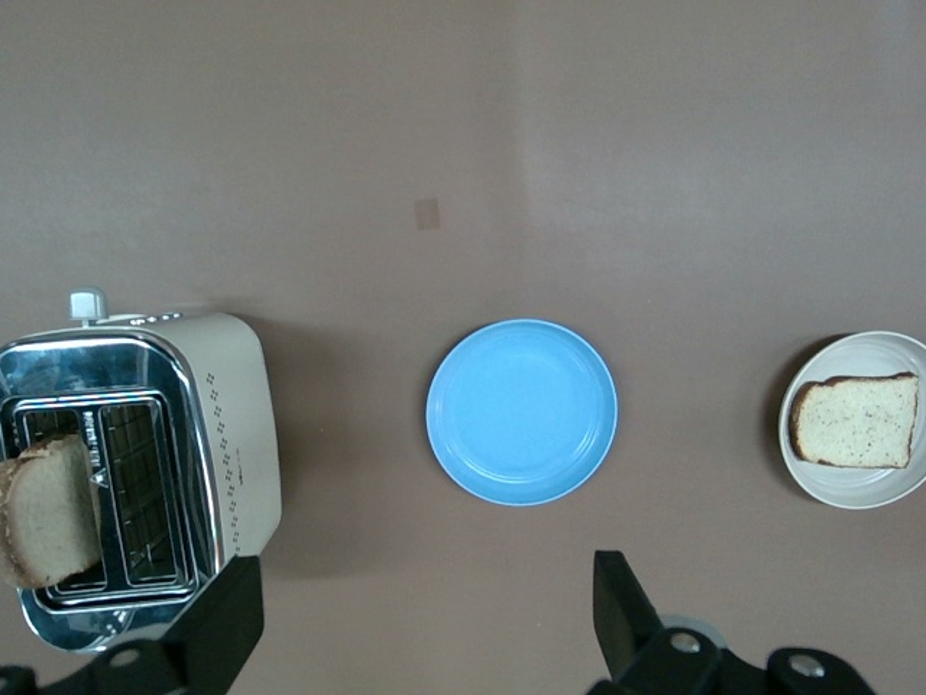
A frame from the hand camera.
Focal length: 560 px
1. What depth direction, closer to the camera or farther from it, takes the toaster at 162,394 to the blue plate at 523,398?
farther
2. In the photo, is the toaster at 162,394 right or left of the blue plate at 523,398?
left
